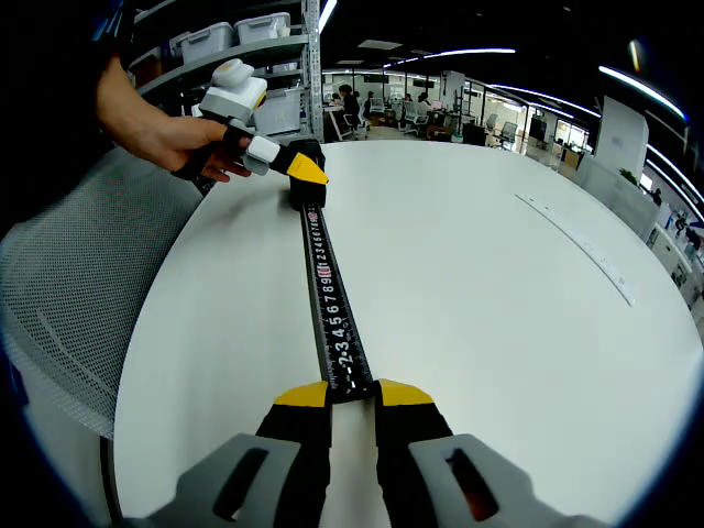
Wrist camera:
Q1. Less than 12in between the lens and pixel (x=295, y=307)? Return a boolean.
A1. true

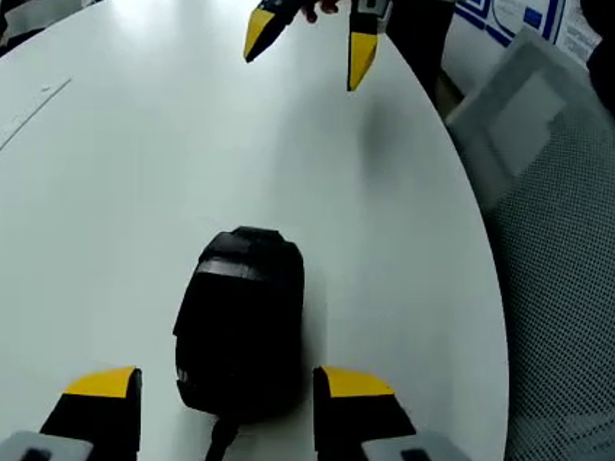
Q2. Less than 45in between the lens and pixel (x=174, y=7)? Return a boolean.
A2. true

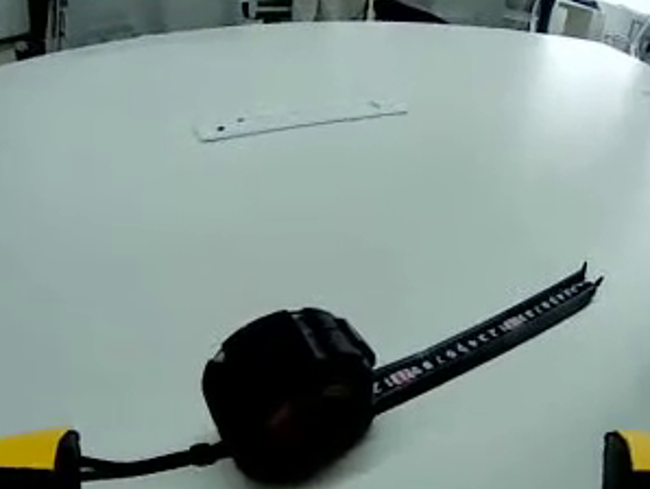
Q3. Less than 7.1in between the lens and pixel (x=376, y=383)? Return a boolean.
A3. false

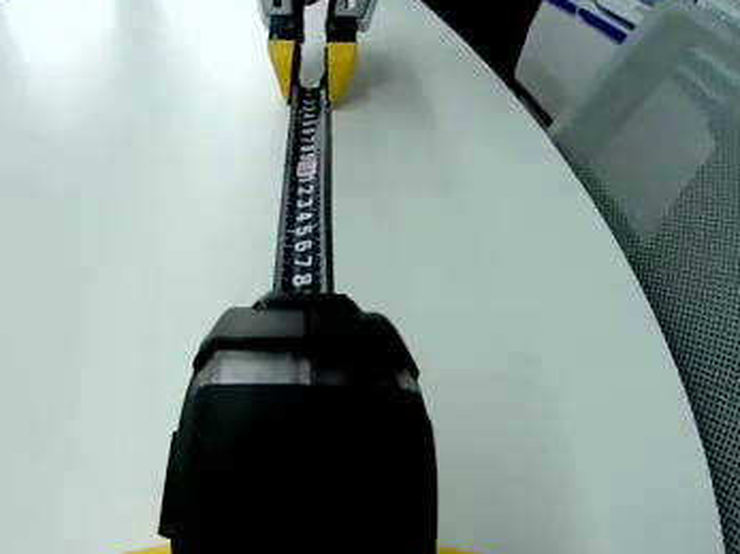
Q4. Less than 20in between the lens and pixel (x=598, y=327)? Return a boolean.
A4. true

